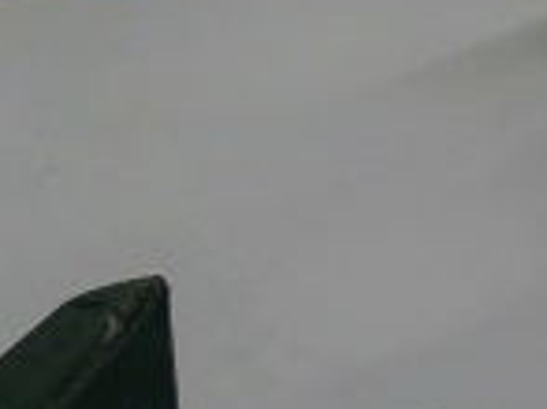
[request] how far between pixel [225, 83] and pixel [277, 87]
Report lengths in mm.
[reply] 24
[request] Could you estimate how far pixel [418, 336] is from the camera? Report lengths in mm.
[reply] 226
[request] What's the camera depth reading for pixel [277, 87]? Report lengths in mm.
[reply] 342
